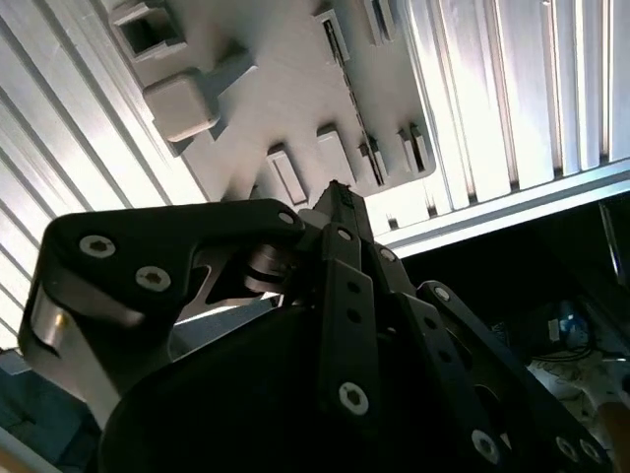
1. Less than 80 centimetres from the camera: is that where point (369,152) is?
yes
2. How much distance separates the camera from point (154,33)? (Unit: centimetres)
around 28.7 centimetres
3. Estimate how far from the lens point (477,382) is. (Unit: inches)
around 4.0 inches
